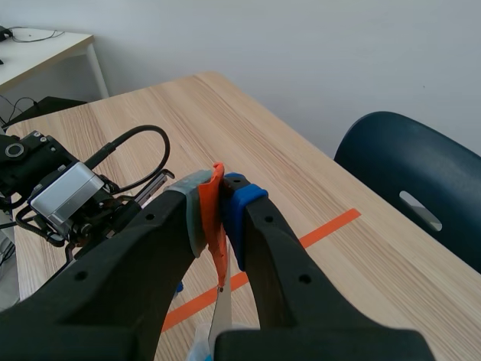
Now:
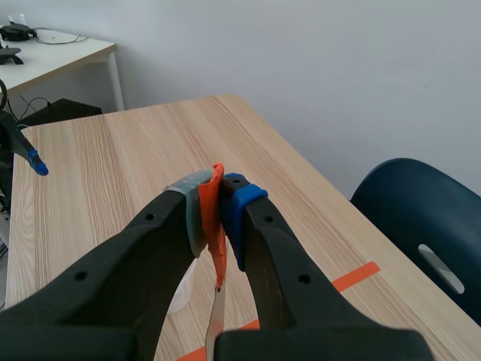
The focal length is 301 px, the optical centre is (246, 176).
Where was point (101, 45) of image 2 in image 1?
[78, 38]
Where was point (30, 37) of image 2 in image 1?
[7, 37]
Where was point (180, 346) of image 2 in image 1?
[181, 297]
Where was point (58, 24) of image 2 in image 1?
[32, 20]
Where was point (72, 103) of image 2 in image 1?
[57, 100]
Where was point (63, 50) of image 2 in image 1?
[40, 46]
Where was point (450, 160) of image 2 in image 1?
[430, 113]
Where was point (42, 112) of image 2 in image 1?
[29, 111]
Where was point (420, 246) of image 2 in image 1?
[401, 193]
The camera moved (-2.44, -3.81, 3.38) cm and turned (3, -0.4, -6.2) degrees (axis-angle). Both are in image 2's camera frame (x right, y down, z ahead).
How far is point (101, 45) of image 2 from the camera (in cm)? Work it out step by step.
Match in image 1: (78, 38)
Lens distortion: small
Without the rotation = (78, 38) rotated by (-3, 0.4, 6.2) degrees = (99, 41)
Parallax in y = 41 - 45 = -4 px, too small to triangulate
Estimated depth: about 119.2 cm
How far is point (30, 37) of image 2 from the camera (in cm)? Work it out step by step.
Match in image 1: (7, 37)
Lens distortion: small
Without the rotation = (7, 37) rotated by (-3, 0.4, 6.2) degrees = (31, 32)
Parallax in y = 32 - 37 = -5 px, too small to triangulate
Estimated depth: about 120.0 cm
